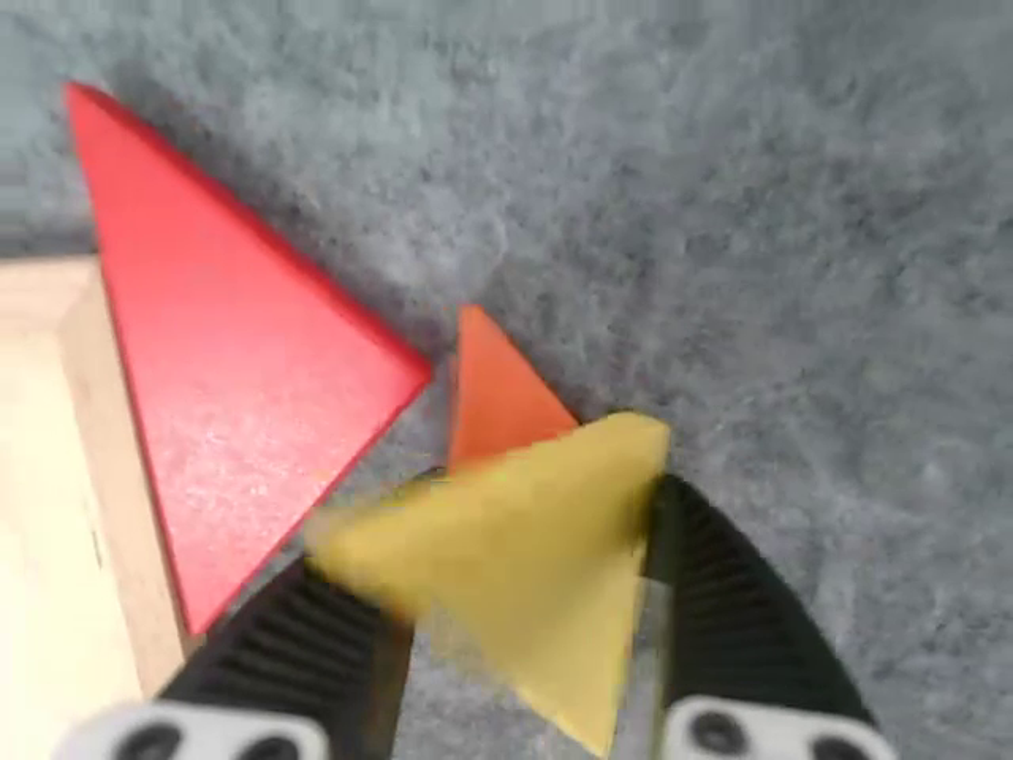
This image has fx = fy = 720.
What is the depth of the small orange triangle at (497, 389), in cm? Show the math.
True span ≈ 1.8 cm
Endpoints: (453, 386), (554, 393)
Apparent span = sqrt((554 - 453)^2 + (393 - 386)^2) = 101 px
Distance = focal length * true span / apparent span = 720 * 1.8 / 101 = 12.8 cm
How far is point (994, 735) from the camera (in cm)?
15.0
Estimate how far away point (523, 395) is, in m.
0.127
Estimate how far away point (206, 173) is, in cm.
12.1
